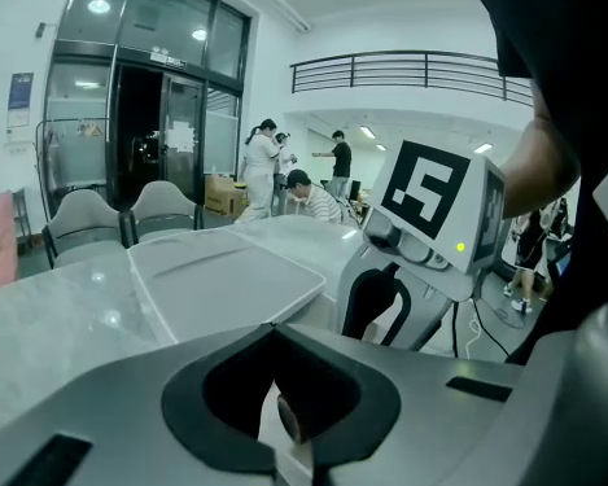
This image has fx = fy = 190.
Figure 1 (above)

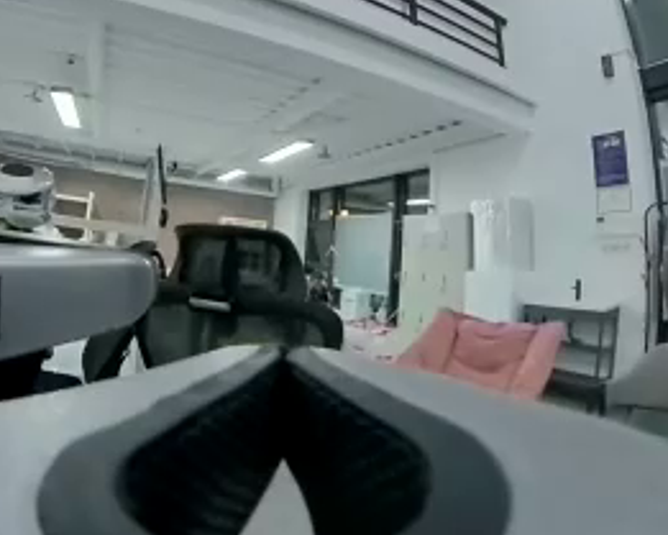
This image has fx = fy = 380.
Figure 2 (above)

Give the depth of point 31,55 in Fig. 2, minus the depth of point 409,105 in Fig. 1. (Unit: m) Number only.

-0.75

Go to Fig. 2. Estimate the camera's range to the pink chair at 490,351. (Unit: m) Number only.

1.81

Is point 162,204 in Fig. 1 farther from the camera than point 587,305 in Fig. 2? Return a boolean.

False

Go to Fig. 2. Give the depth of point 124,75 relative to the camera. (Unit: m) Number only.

3.01

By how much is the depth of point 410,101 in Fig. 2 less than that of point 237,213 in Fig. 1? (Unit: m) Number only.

0.67

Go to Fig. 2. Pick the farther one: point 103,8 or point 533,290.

point 533,290

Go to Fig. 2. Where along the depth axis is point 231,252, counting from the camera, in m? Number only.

0.82

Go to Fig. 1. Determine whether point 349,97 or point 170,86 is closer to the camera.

point 170,86

